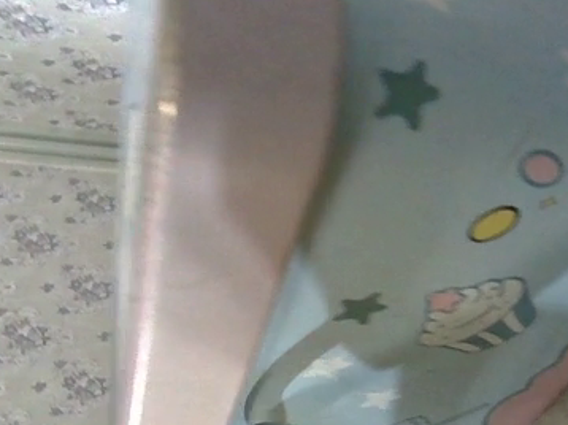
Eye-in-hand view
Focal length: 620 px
Q: Need depth of point (83, 260) from the camera.
A: approximately 30.3 inches
Q: From this vantage point, how far off is point (399, 306)?
A: approximately 3.1 inches
Q: Could you estimate how far point (535, 287) is from the camera?
A: approximately 3.2 inches
Q: Is point (75, 362) farther from the camera than point (275, 305), or is it the other way around?
A: point (75, 362)
Q: How far is point (75, 362) to point (275, 305)?
A: approximately 27.8 inches
Q: What's the distance to point (419, 119) from the camera position?
A: approximately 2.4 inches
